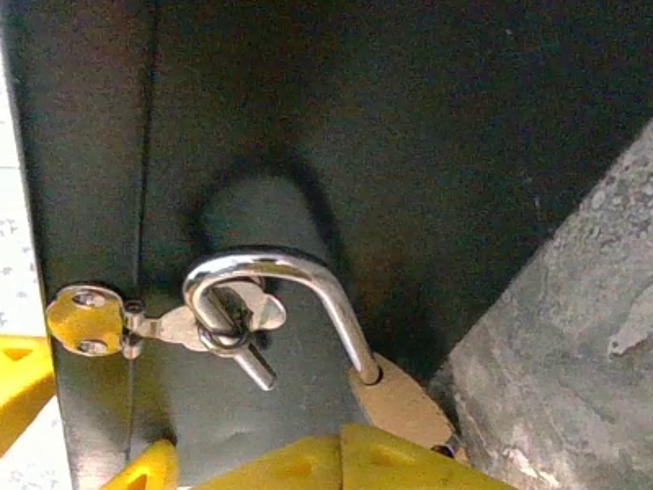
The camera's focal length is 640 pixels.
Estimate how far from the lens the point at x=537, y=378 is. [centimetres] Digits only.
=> 11.8
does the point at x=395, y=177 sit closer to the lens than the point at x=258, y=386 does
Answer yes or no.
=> Yes.
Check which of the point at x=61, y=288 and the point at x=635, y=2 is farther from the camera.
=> point at x=61, y=288
